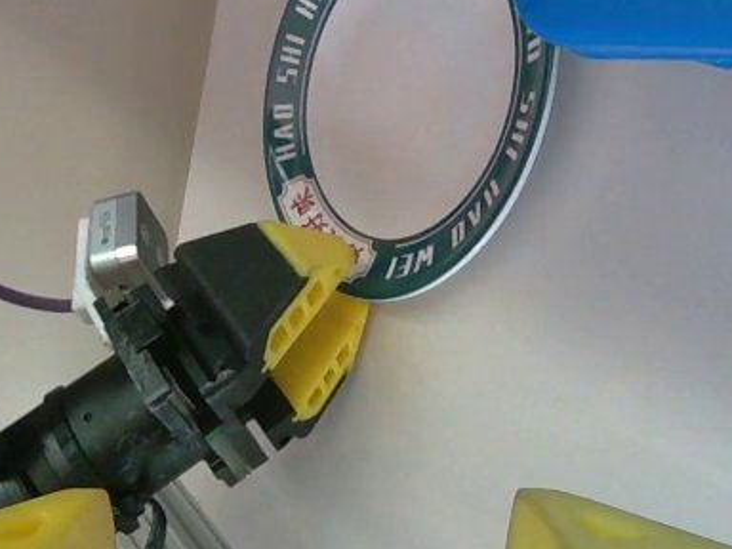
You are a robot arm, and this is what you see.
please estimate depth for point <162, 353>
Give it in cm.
approx. 27.1 cm
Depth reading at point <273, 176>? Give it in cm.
approx. 38.4 cm
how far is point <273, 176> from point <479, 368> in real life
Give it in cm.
approx. 15.3 cm
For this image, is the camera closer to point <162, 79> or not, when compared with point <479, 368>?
no
